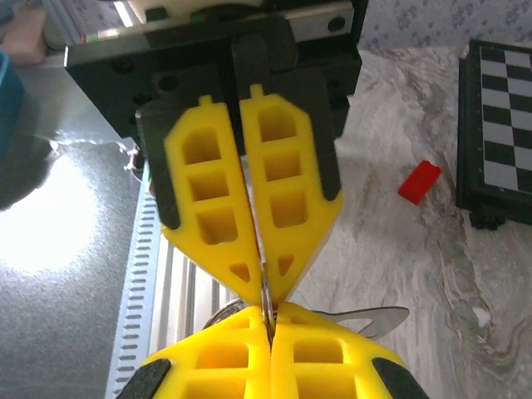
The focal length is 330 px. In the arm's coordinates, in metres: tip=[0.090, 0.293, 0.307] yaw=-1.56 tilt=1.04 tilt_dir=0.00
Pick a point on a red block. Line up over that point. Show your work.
Red block: pixel (414, 189)
Where the gripper would land: (267, 393)
Error right in the image ≈ 0.206 m
Error up in the image ≈ 0.239 m
Image right, in the arm's axes = (cos(yaw), sin(yaw)) = (cos(-1.56), sin(-1.56)) = (0.011, -1.000)
Image up, in the arm's axes = (-sin(yaw), cos(yaw)) = (1.000, 0.011)
Move = error right · image right + error up · image up = 0.206 · (0.011, -1.000) + 0.239 · (1.000, 0.011) = (0.241, -0.203) m
Target = tip + move = (0.090, 0.293) + (0.241, -0.203) = (0.331, 0.090) m
Length of the move = √(0.241² + (-0.203)²) = 0.315 m
Already lined up (within 0.02 m)? 0.315 ≥ 0.02, so no
